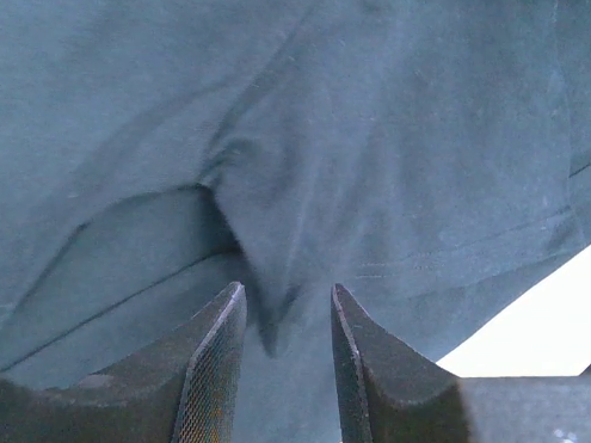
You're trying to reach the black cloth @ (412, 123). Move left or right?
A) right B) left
A
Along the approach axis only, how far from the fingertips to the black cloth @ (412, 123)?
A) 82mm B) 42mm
A
